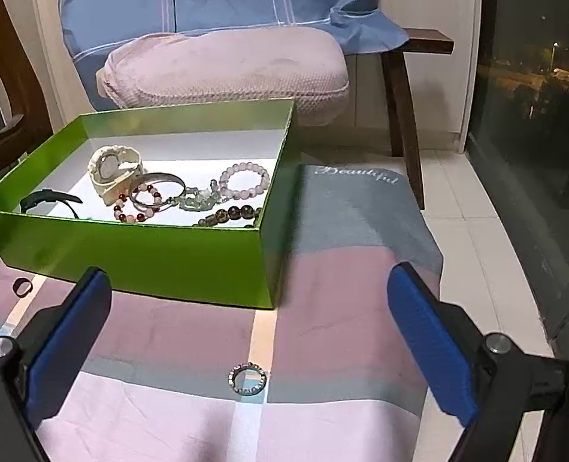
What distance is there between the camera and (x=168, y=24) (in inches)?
33.95

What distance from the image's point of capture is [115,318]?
249 mm

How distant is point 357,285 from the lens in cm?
25.6

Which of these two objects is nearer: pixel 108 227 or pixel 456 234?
pixel 108 227

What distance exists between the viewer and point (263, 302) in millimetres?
246

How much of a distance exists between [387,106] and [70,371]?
1125 millimetres

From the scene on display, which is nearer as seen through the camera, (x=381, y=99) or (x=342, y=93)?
(x=342, y=93)

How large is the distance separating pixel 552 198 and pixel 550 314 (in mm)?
267

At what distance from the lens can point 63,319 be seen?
0.08m

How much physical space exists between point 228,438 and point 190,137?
0.32 m

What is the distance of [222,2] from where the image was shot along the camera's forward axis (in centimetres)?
87.1

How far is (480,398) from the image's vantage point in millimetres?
64

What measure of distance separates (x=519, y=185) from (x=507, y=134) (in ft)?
0.55

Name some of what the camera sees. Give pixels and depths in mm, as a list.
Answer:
- pink checked cloth [198,438]: 182 mm

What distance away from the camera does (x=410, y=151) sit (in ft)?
3.02

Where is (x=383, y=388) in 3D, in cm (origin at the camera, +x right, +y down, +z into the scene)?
(5.9, 9.4, 19.8)

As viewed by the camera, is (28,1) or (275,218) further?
(28,1)

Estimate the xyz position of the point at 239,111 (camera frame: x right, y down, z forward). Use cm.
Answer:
(-4.6, -12.4, 36.7)
